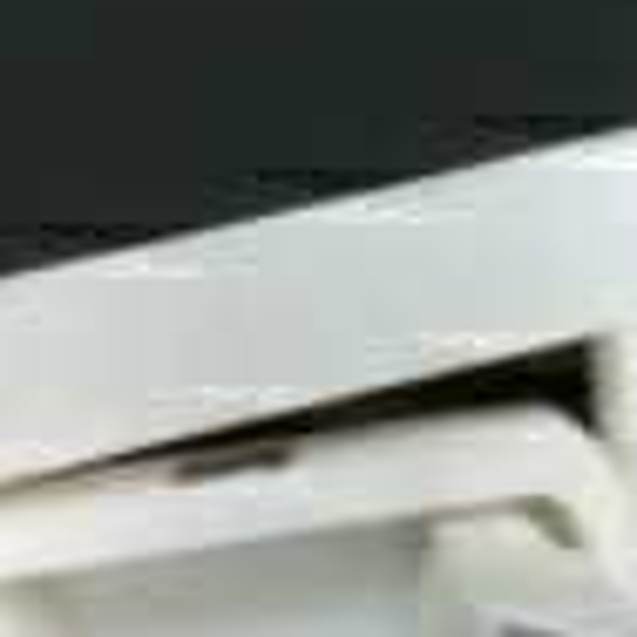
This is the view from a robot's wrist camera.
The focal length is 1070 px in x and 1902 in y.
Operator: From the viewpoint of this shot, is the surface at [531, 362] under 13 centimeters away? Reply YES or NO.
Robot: NO.
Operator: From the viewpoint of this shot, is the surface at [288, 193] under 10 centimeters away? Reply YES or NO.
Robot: NO.
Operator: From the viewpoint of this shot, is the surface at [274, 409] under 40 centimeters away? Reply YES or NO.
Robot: YES.
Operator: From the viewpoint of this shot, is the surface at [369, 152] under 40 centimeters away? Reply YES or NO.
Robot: YES.
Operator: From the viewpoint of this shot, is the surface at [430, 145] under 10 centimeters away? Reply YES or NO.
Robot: NO.
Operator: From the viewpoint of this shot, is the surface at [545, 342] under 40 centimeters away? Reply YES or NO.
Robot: YES.
